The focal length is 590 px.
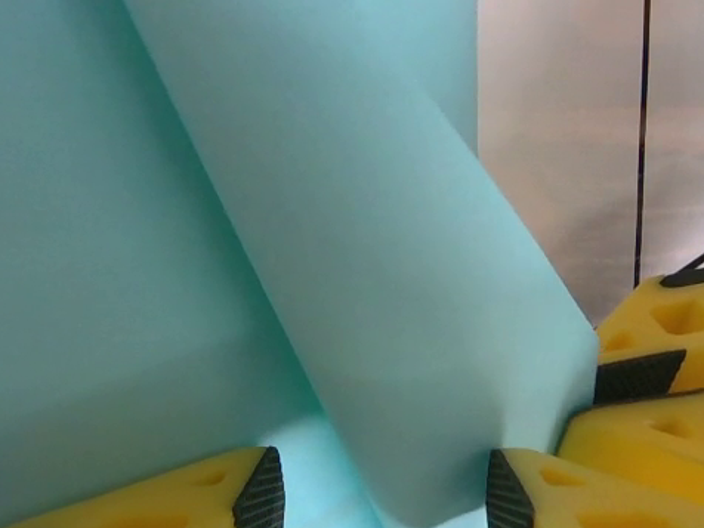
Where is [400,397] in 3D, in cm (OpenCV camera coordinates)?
(0.8, 2.1, 9.4)

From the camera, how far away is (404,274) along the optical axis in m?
0.087

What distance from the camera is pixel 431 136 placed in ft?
0.276

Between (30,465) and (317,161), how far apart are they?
52 millimetres

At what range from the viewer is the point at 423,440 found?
0.097 meters

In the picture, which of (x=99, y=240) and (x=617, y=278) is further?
(x=617, y=278)

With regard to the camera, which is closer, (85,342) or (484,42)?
(85,342)

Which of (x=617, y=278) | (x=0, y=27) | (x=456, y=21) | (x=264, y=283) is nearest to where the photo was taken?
(x=0, y=27)

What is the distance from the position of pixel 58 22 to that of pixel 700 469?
10.0 centimetres

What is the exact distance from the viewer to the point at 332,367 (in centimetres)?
9.1

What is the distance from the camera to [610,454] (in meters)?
0.091

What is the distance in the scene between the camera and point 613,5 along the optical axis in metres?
0.143

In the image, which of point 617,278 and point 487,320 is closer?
point 487,320

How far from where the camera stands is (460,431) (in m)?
0.098

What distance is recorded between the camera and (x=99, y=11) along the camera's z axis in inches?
2.73

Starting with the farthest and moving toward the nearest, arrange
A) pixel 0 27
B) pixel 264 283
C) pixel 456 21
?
1. pixel 456 21
2. pixel 264 283
3. pixel 0 27

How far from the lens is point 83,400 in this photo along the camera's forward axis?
0.249 ft

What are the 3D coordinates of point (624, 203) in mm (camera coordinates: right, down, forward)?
(78, -17, 164)

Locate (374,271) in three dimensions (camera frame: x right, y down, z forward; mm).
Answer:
(3, 1, 86)

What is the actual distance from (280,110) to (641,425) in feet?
0.237

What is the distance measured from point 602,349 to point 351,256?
5.6 centimetres

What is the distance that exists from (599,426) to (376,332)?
0.130ft

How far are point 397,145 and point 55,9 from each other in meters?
0.044
